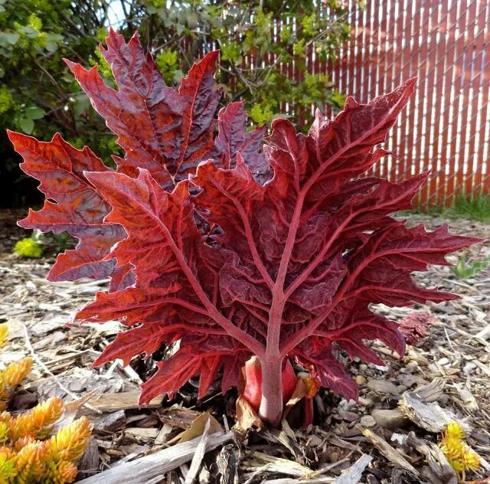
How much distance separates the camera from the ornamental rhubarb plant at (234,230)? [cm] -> 49.7 cm.
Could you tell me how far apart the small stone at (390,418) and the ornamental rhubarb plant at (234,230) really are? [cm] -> 25.3 cm.
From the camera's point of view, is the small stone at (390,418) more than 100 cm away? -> Nope.
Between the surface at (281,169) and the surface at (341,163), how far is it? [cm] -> 4.3 cm.
